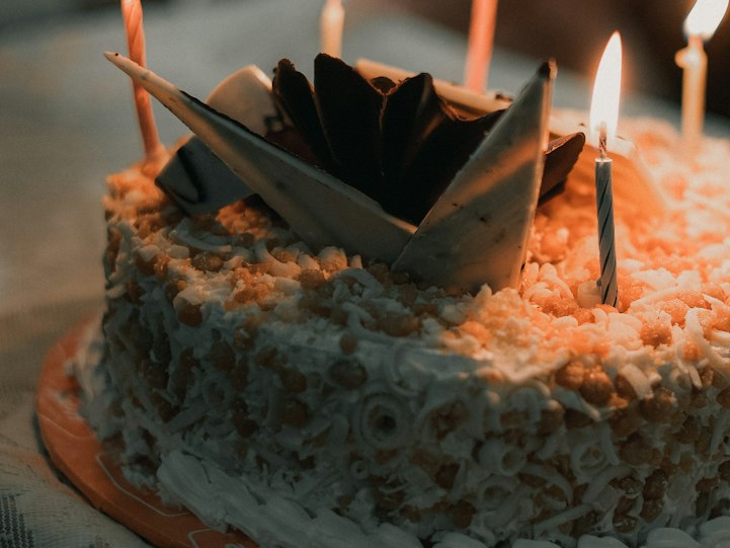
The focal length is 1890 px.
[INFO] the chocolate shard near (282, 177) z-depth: 53 centimetres.
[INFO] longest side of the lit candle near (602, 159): 8 centimetres.
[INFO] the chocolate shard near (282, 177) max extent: 10 centimetres.
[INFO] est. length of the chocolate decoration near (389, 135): 8 centimetres.
